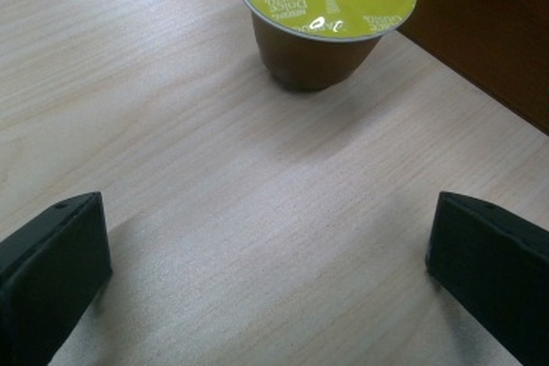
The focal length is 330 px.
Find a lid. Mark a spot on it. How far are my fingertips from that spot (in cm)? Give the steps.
Where the fingertips would meet: at (261, 205), depth ≈ 11.4 cm
Lid: at (333, 20), depth ≈ 9.3 cm
Forward = object depth − fingertip depth = 9.3 − 11.4 = -2.1 cm
Right of the fingertips ≈ 1.8 cm
Down from the fingertips ≈ -5.3 cm
Straight-line distance = √(forward² + right² + down²) = √((-2.1)² + 1.8² + (-5.3)²) = 6.0 cm
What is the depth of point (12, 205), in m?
0.110
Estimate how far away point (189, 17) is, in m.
0.149
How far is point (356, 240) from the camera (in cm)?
10.6
